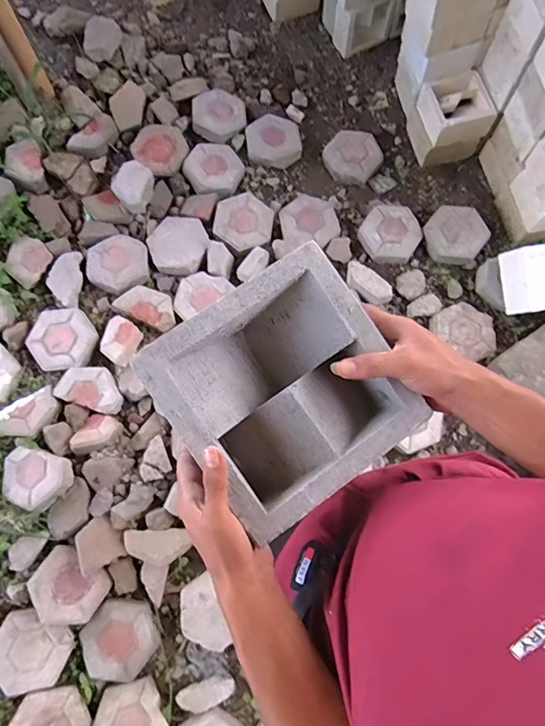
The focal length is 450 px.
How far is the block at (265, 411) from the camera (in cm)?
41.7
